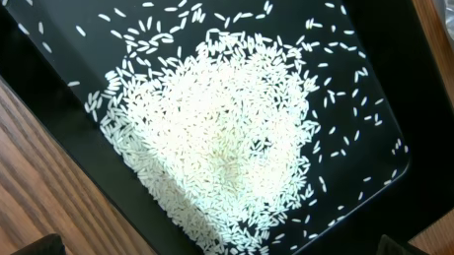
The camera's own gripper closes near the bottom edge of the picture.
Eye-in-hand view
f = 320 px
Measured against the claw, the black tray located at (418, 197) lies right.
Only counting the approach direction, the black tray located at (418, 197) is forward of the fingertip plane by 0.11 metres.
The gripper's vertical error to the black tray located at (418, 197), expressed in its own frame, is 0.06 metres down.
